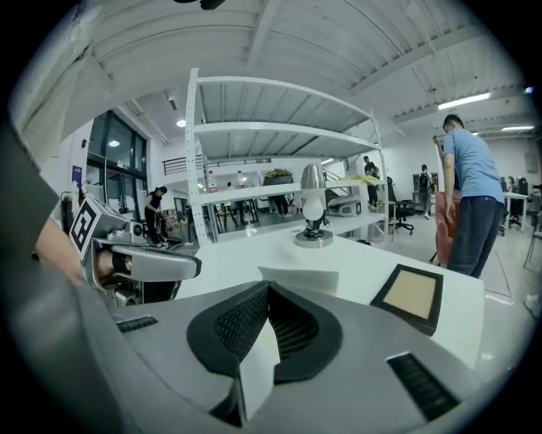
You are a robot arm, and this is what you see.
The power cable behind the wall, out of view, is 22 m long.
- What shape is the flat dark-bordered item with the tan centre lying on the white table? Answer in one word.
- Rectangular
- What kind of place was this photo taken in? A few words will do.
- A large indoor workspace
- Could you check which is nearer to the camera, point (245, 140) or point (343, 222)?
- Point (245, 140)
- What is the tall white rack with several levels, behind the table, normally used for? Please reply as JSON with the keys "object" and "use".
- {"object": "white rack", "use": "storing items"}
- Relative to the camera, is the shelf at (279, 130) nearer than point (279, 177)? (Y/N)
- Y
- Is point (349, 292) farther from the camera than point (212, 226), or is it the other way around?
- Point (212, 226)
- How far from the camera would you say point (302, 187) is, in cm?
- 27.7 cm
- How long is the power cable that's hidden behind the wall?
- The power cable behind the wall is 22 m long.
